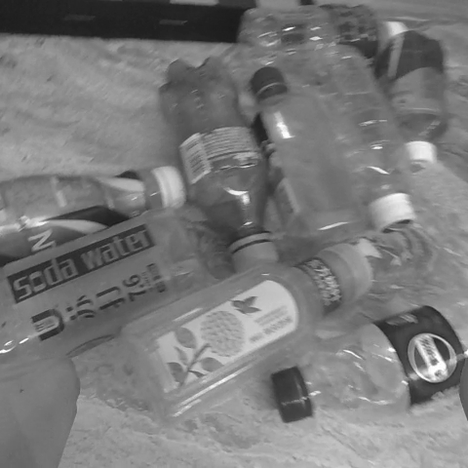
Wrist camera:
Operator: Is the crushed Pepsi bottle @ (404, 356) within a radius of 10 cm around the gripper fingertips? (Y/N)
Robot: N
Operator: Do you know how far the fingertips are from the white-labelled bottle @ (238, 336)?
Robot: 11 cm
